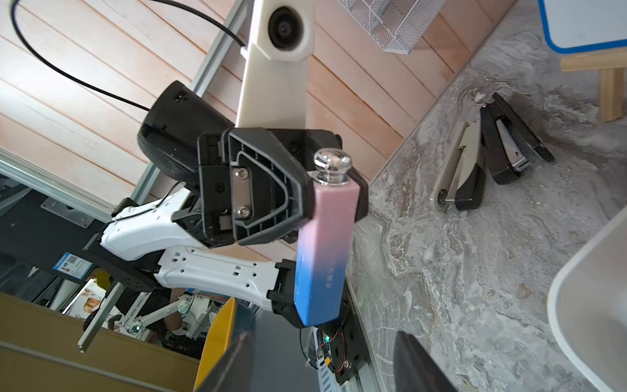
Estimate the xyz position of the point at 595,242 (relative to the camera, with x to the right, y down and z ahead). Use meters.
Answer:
(0.217, 0.033, 0.201)

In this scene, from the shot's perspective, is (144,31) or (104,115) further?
(104,115)

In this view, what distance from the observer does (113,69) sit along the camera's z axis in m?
0.584

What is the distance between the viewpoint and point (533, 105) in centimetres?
38.4

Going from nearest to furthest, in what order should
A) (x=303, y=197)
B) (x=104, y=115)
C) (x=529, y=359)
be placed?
(x=303, y=197)
(x=529, y=359)
(x=104, y=115)

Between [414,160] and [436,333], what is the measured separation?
1.073 feet

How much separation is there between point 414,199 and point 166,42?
575mm

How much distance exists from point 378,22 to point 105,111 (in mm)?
598

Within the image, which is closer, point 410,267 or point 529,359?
point 529,359

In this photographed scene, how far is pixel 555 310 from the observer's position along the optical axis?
0.205 meters

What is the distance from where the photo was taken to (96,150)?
63.9 centimetres

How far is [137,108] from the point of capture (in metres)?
0.614

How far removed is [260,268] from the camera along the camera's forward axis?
443 mm

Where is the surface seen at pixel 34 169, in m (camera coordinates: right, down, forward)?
(-0.608, -0.054, 0.633)

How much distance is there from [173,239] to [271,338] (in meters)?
0.465

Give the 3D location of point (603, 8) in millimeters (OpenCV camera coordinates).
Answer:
(268, -161, 240)

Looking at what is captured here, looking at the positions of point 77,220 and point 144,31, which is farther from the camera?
point 77,220

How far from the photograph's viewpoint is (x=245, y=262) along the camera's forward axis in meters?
0.449

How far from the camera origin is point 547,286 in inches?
10.67

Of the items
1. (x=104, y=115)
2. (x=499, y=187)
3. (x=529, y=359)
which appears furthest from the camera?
(x=104, y=115)

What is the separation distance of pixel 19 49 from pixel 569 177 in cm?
92.1

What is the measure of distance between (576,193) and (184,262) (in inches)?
20.48

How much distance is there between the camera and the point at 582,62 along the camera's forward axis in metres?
0.265
